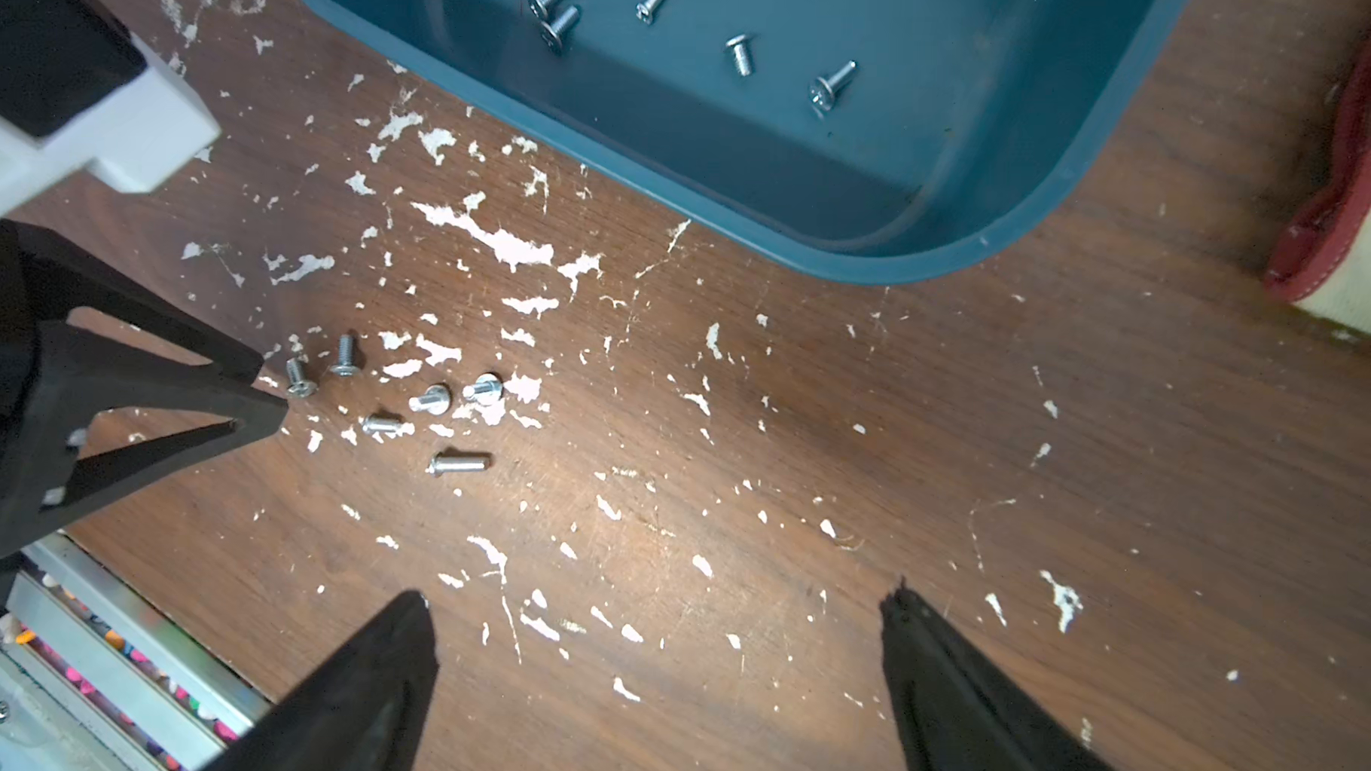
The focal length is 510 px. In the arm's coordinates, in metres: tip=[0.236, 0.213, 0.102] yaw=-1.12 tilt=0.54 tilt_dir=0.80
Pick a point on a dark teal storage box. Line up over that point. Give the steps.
Dark teal storage box: at (1002, 26)
Where the gripper would land: (706, 493)
Offset right in the picture ≈ 0.100 m
Offset up in the picture ≈ 0.152 m
Picture right, in the arm's axes = (cos(yaw), sin(yaw)) = (cos(-1.12), sin(-1.12)) = (0.436, -0.900)
Picture up, in the arm's axes = (-sin(yaw), cos(yaw)) = (0.900, 0.436)
Move = offset right × picture right + offset up × picture up = 0.100 × (0.436, -0.900) + 0.152 × (0.900, 0.436) = (0.180, -0.024) m
Goal = tip + move = (0.236, 0.213) + (0.180, -0.024) = (0.416, 0.189) m
Length of the move = √(0.180² + (-0.024)²) = 0.182 m
Lined up to begin with (within 0.02 m)? 0.182 ≥ 0.02, so no
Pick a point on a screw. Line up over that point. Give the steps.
Screw: at (825, 86)
Where the gripper would land: (706, 493)
Offset right in the picture ≈ 0.042 m
Offset up in the picture ≈ 0.134 m
Picture right, in the arm's axes = (cos(yaw), sin(yaw)) = (cos(-1.12), sin(-1.12)) = (0.436, -0.900)
Picture up, in the arm's axes = (-sin(yaw), cos(yaw)) = (0.900, 0.436)
Move = offset right × picture right + offset up × picture up = 0.042 × (0.436, -0.900) + 0.134 × (0.900, 0.436) = (0.139, 0.021) m
Goal = tip + move = (0.236, 0.213) + (0.139, 0.021) = (0.375, 0.234) m
Length of the move = √(0.139² + 0.021²) = 0.141 m
Lined up to begin with (within 0.02 m)? 0.141 ≥ 0.02, so no
